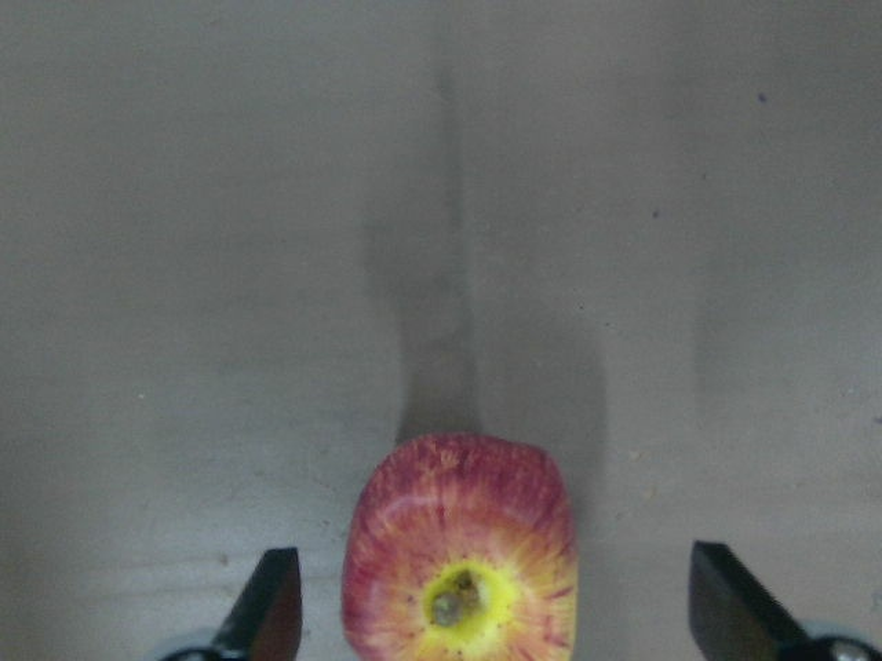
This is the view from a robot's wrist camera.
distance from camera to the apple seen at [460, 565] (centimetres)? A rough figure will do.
About 15 centimeters from the camera.
